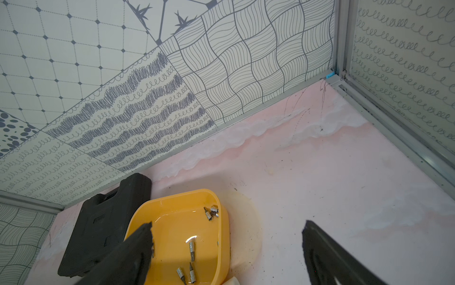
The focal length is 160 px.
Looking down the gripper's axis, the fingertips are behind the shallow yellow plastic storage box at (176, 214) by 218 mm.
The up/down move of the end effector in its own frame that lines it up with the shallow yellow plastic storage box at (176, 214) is 251 mm down.
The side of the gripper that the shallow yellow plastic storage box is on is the left.
